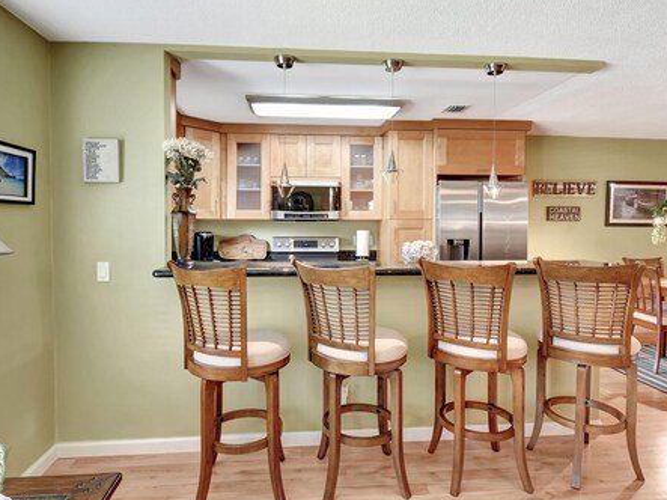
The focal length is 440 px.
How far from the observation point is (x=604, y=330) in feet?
7.06

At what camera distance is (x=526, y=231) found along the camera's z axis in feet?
14.9

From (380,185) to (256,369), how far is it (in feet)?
10.5

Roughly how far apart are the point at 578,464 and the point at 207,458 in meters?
1.82

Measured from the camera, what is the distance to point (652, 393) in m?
3.51

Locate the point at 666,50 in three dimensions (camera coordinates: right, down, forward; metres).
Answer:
(1.94, -1.17, 2.53)

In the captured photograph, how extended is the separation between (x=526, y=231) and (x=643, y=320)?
4.26ft

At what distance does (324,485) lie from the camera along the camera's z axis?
2.28 meters

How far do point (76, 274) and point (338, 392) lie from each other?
1.63 m

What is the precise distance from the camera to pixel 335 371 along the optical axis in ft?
6.81

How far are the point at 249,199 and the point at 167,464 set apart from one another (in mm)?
2871

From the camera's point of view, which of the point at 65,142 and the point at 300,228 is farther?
the point at 300,228

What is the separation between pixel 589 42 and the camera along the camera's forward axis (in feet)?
7.95

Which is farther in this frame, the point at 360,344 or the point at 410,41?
the point at 410,41

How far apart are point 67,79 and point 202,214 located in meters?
2.28

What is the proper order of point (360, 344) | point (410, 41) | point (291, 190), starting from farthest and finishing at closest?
point (291, 190) → point (410, 41) → point (360, 344)

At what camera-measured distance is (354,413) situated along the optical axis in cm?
271

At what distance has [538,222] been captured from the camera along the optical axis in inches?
210

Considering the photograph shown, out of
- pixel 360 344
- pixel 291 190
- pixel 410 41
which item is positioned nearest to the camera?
pixel 360 344

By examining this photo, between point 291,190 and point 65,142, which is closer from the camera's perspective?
point 65,142

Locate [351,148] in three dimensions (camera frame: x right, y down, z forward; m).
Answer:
(0.20, -1.13, 4.84)

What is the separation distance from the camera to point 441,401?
2461mm

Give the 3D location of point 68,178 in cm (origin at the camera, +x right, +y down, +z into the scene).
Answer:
(-150, -41, 247)
